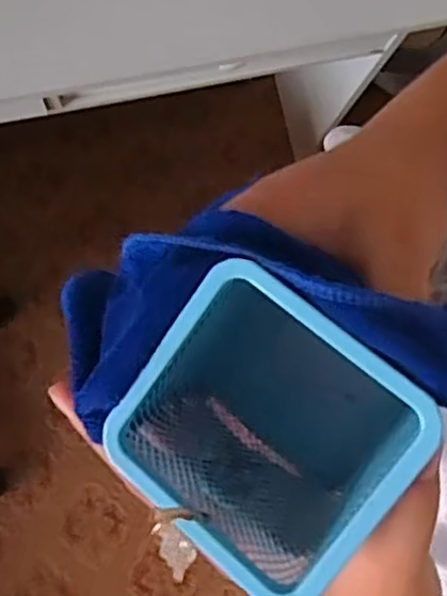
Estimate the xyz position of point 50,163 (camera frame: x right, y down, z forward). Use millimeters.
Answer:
(-357, -277, 1409)

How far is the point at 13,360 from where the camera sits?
136.0 cm

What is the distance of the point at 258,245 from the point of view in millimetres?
224

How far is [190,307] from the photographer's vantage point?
8.73 inches

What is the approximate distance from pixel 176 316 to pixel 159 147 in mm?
1290

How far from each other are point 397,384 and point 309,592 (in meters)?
0.07

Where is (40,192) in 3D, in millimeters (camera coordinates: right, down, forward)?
(-386, -222, 1441)

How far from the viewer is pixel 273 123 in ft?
4.95

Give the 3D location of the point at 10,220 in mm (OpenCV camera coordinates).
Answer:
(-449, -164, 1448)

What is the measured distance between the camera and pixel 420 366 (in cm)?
20.6

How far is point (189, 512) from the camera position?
8.94 inches

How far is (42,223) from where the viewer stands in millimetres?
1482

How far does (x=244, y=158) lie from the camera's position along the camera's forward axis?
156.6cm

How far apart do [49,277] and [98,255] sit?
122mm

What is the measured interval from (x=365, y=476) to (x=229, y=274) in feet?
0.42

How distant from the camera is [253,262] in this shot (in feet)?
0.71
